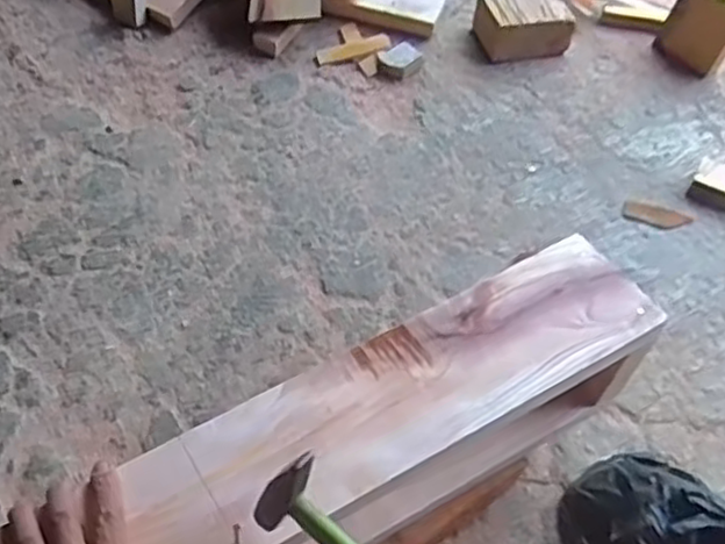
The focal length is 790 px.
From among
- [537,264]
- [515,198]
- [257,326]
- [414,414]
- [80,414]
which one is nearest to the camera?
[414,414]

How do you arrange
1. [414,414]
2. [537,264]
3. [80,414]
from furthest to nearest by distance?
[80,414] → [537,264] → [414,414]

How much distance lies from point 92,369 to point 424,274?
40.7cm

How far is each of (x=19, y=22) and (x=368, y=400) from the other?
930 millimetres

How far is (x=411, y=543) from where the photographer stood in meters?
0.713

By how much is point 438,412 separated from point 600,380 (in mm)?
214

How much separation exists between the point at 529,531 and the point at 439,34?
77.2 centimetres

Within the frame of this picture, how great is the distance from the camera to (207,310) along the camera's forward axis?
0.911m

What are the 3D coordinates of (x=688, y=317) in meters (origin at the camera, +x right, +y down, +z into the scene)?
(0.371, 0.055, 0.971)

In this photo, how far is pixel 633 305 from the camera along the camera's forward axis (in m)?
0.697

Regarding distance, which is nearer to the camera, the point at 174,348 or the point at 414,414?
the point at 414,414

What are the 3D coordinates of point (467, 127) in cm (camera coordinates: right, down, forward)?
(14.2, -20.1, 114.7)

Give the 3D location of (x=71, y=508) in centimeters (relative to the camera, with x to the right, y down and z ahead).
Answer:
(-20.4, 16.6, 52.9)

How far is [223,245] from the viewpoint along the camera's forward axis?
97.4 centimetres

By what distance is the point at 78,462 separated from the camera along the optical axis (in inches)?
30.92

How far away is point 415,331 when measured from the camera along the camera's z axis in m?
0.671

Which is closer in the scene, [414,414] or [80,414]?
[414,414]

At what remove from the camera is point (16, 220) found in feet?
3.158

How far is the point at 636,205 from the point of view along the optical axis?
42.41 inches

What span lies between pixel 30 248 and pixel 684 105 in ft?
3.028

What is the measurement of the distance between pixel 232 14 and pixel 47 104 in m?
0.323

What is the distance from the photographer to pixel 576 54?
1.264 metres

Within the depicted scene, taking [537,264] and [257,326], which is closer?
[537,264]
